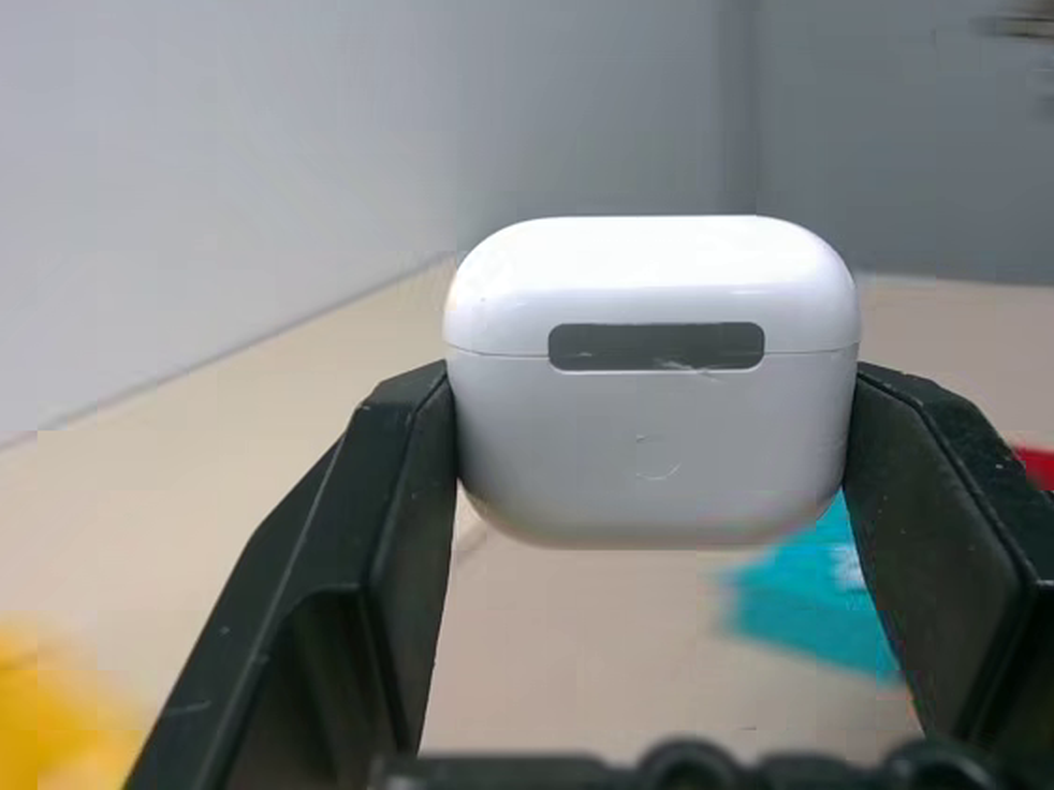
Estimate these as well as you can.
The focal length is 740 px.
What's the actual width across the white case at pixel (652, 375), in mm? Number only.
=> 46
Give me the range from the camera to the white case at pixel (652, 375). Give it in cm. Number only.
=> 8
